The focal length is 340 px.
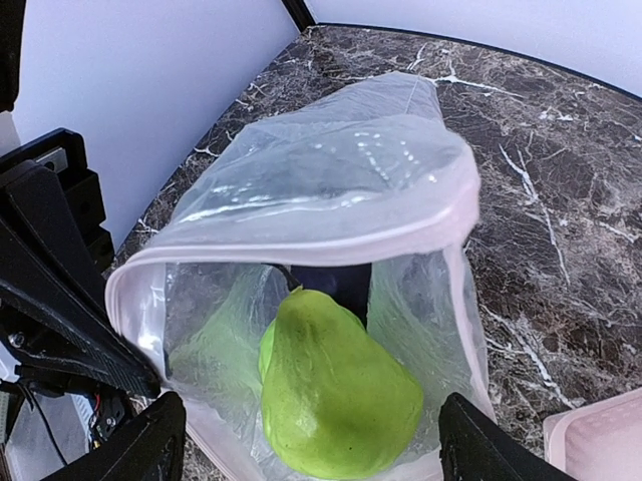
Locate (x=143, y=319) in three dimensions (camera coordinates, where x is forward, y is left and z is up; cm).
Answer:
(7.9, 4.3, -2.0)

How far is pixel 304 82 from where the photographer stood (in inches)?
20.51

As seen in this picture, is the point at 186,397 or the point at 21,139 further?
the point at 21,139

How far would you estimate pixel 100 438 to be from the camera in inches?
15.06

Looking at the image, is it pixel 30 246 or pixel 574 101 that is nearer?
pixel 30 246

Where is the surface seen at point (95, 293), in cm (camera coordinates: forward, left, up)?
(8.1, 6.0, -1.4)

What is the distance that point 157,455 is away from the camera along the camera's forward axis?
7.4cm

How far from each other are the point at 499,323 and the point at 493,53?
37.0cm

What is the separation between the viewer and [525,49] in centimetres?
38.1

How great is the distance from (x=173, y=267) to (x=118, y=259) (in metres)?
0.551

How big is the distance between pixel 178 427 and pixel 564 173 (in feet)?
1.264

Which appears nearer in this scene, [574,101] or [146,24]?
[574,101]

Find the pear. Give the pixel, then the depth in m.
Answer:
(336, 402), 0.104 m

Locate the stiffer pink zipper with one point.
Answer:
(302, 246)

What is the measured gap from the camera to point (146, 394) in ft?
0.272

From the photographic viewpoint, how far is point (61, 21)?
0.345 m

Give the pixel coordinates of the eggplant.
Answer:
(336, 280)

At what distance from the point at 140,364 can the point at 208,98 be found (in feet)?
1.990

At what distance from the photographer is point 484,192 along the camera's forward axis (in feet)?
1.053

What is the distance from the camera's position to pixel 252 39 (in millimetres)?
588
